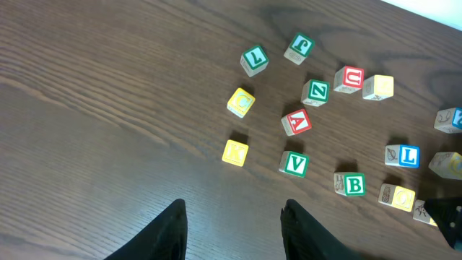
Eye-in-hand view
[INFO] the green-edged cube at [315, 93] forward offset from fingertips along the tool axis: 10.1 in
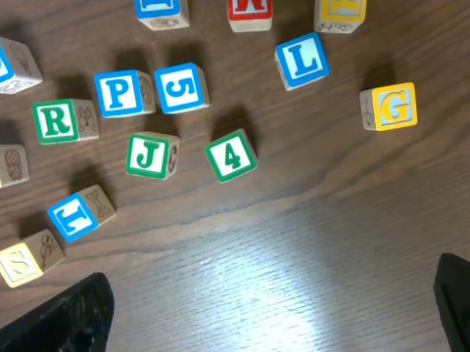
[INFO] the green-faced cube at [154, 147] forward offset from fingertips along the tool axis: 5.6 in
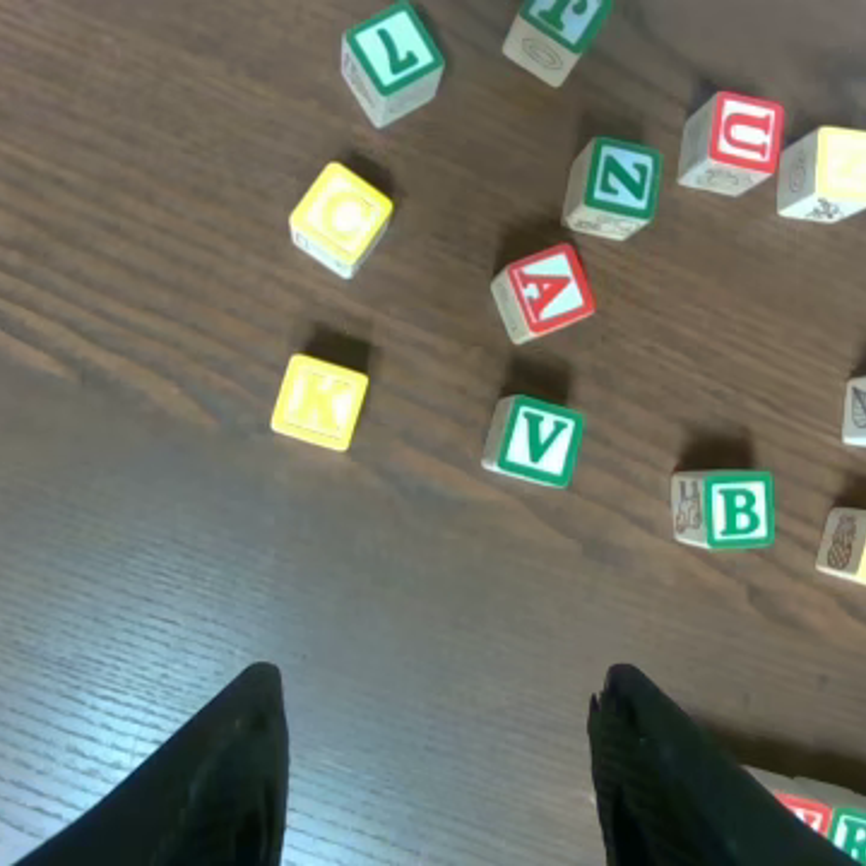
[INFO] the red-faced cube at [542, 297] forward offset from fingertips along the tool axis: 9.0 in
